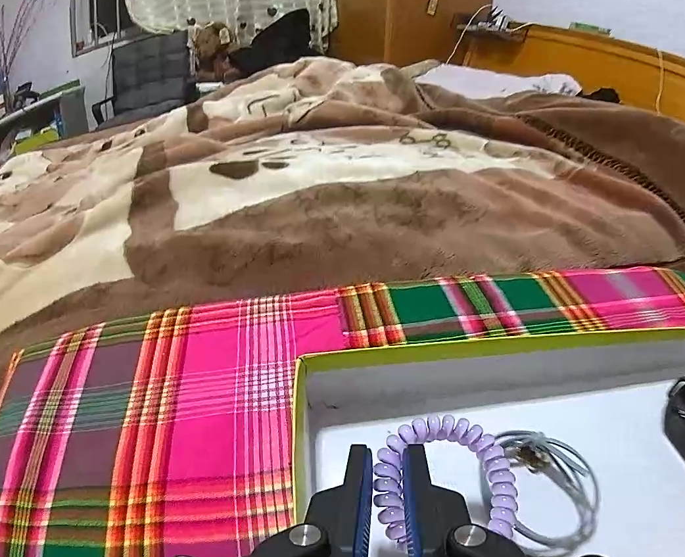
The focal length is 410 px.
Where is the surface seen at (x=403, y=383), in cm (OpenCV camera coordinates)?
(2.7, 4.7, 17.7)

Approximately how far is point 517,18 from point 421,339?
1884 mm

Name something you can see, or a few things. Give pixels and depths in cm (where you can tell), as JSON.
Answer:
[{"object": "purple spiral hair tie", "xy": [487, 451]}, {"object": "brown blanket", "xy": [329, 187], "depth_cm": 54.2}, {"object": "small charm", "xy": [532, 457], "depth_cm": 15.1}]

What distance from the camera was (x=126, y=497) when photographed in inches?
5.66

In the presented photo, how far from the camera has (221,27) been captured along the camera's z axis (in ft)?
6.012

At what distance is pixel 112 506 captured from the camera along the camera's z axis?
13.9 centimetres

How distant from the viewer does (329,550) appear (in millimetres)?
66

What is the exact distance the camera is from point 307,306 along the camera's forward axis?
250 mm

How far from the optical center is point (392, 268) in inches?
15.86

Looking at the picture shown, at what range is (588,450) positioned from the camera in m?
0.152

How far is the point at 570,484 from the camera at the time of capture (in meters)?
0.138

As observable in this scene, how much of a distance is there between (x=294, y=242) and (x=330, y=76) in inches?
35.10

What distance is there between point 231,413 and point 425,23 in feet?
6.330

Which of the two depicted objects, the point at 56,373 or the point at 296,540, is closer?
the point at 296,540

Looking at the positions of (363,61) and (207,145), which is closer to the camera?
(207,145)

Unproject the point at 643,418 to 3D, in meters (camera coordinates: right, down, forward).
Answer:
(0.162, 0.069, 0.163)

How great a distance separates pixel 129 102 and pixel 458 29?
1692 millimetres

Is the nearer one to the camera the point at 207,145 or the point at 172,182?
the point at 172,182
